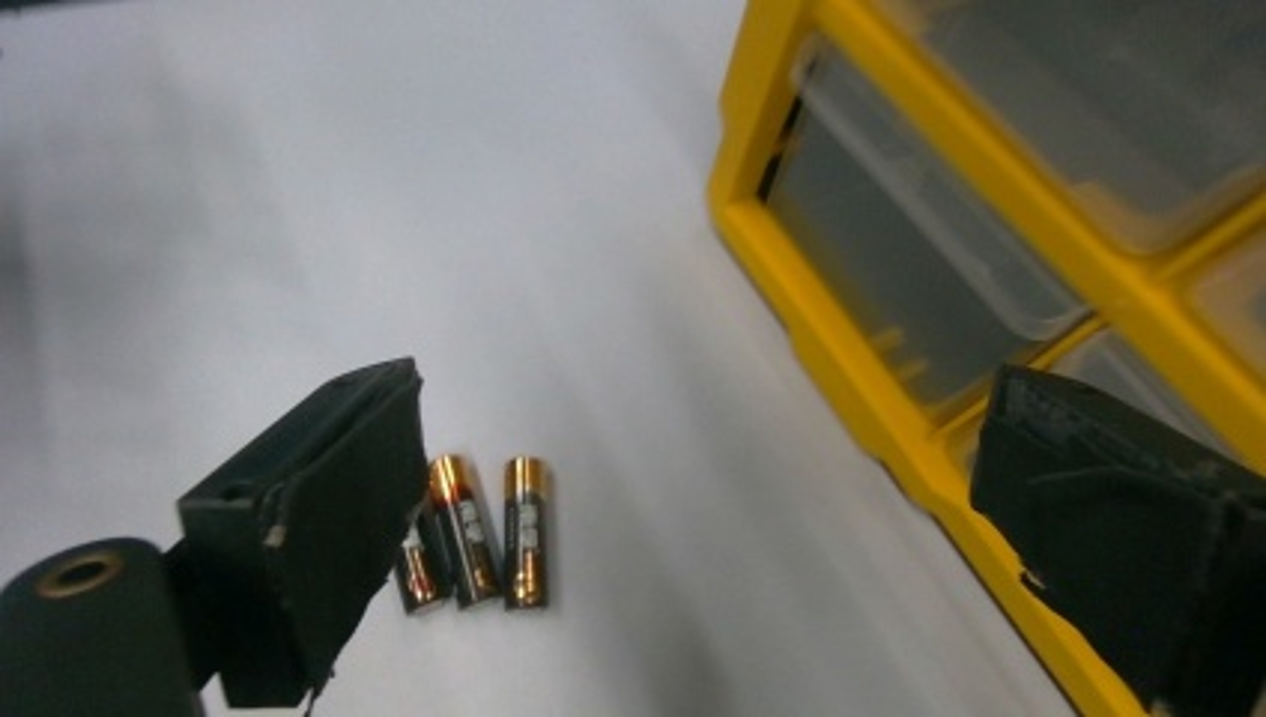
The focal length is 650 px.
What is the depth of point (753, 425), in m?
0.252
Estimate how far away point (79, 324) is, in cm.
23.6
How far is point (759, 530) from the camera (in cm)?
23.2
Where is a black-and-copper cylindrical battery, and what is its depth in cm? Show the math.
Position in the image: (524, 470)
Opposite edges: (527, 458), (527, 607)
Span in the image = 607 - 458 = 149 px
Actual span: about 4.8 cm
Depth = focal length * actual span / span in the image = 650 * 4.8 / 149 = 20.9 cm
